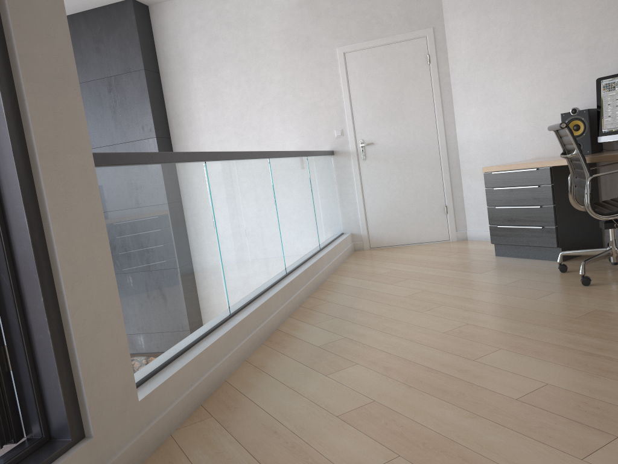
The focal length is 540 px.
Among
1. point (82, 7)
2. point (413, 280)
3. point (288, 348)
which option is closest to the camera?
point (288, 348)

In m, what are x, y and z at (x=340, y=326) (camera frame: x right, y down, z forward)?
(0.18, 0.55, 3.14)

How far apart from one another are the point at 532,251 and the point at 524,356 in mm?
2035

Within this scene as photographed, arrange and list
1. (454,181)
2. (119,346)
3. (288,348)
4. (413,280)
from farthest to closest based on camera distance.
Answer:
(454,181), (413,280), (288,348), (119,346)

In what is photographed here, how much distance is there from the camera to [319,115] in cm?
568

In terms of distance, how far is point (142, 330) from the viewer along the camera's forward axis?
2138mm

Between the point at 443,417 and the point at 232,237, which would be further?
the point at 232,237

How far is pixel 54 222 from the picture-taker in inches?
63.6

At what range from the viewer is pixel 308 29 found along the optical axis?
5577 millimetres

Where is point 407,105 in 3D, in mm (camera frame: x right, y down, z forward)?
(1000, -1282, 5426)

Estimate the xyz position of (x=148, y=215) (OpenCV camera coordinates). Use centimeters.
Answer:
(-68, -7, 226)

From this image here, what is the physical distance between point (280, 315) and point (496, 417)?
1.74 metres

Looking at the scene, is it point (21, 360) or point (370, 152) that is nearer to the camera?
point (21, 360)

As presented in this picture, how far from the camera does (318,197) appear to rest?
497 centimetres

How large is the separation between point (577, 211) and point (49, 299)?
3.69 metres

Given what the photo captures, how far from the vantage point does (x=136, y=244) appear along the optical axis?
2160 millimetres

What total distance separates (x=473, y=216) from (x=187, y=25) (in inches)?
146

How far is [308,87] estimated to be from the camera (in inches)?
223

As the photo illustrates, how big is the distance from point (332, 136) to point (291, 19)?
1297mm

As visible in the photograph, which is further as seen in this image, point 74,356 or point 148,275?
point 148,275

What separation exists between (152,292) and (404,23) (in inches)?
165

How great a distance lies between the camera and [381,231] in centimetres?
569

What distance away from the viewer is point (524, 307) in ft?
9.85
